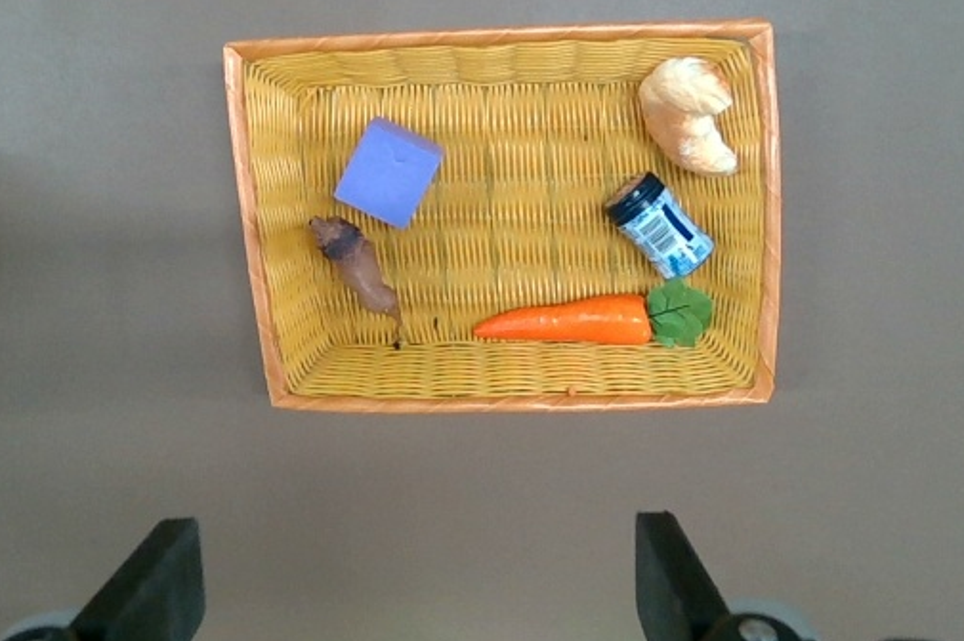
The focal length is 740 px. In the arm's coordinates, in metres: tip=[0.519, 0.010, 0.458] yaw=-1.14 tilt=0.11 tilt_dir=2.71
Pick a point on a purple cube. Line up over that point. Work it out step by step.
Purple cube: at (392, 166)
Going straight down, the gripper lands at: (495, 227)
Gap right in the image ≈ -0.074 m
Gap up in the image ≈ 0.054 m
Image right, in the arm's axes = (cos(yaw), sin(yaw)) = (cos(-1.14), sin(-1.14)) = (0.418, -0.909)
Image up, in the arm's axes = (-sin(yaw), cos(yaw)) = (0.909, 0.418)
Move = gap right × image right + gap up × image up = -0.074 × (0.418, -0.909) + 0.054 × (0.909, 0.418) = (0.018, 0.090) m
New position = tip + move = (0.519, 0.010) + (0.018, 0.090) = (0.537, 0.100) m
Distance to move = √(0.018² + 0.090²) = 0.092 m
Lined up to begin with (within 0.02 m)? 0.092 ≥ 0.02, so no
